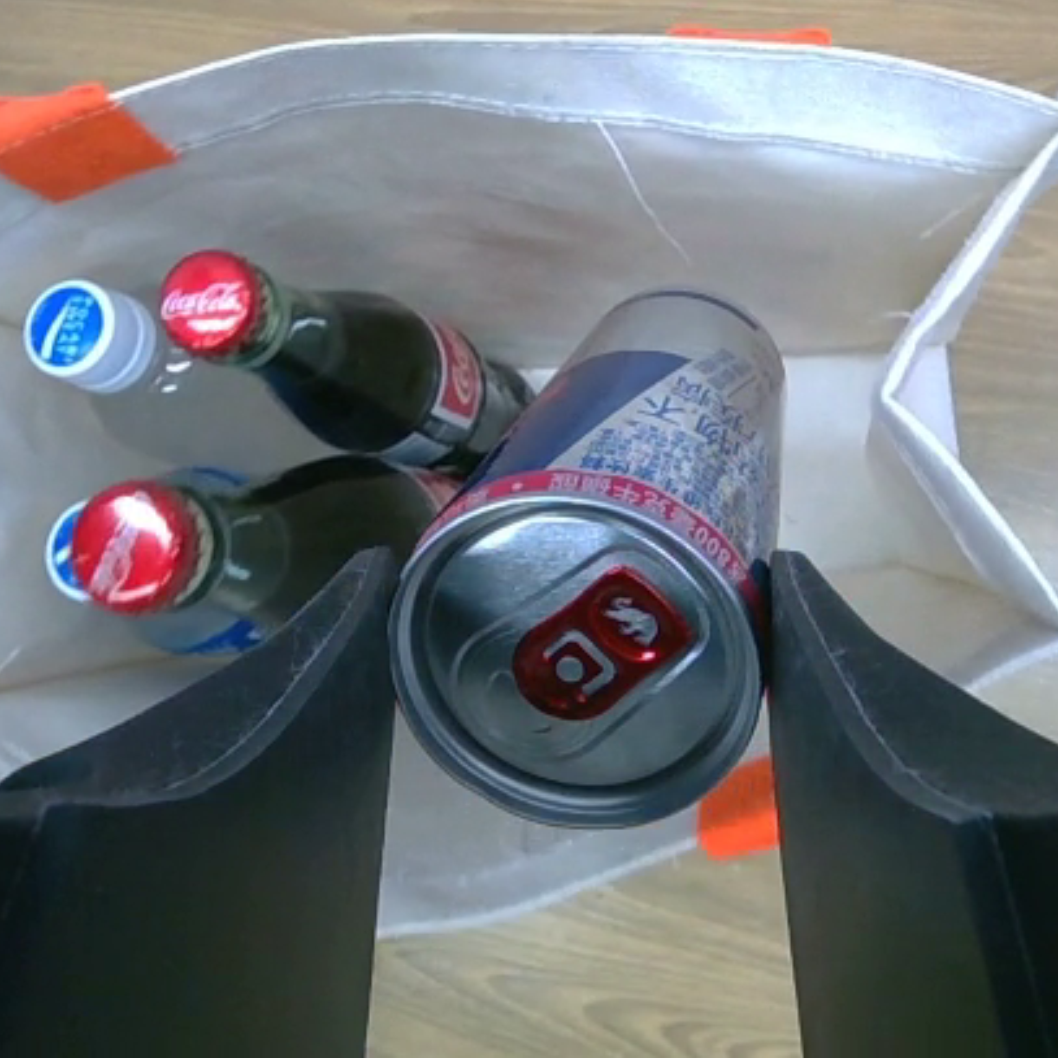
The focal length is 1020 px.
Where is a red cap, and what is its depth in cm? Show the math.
Pixel: (136, 544)
Edges: (135, 482), (135, 612)
Size in pixels = 612 - 482 = 130 px
True size ≈ 2.6 cm
Depth = focal length × true size / size in pixels = 1020 × 2.6 / 130 = 20.4 cm
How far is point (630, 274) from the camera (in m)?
0.364
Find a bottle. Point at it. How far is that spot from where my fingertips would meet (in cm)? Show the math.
Where the fingertips would meet: pixel (589, 575), depth ≈ 14.9 cm
Bottle: pixel (373, 375), depth ≈ 31.6 cm
Ahead = object depth - fingertip depth = 31.6 - 14.9 = 16.7 cm
Right of the fingertips ≈ -7.4 cm
Down from the fingertips ≈ -3.9 cm
Distance = √(ahead² + right² + down²) = √(16.7² + (-7.4)² + (-3.9)²) = 18.7 cm
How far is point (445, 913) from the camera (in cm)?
22.5
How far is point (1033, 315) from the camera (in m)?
0.462
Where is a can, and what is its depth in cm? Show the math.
Pixel: (575, 627)
Edges: (423, 539), (765, 569)
Size in pixels = √((765 - 423)² + (569 - 539)²) = 343 px
True size ≈ 4.5 cm
Depth = focal length × true size / size in pixels = 1020 × 4.5 / 343 = 13.4 cm
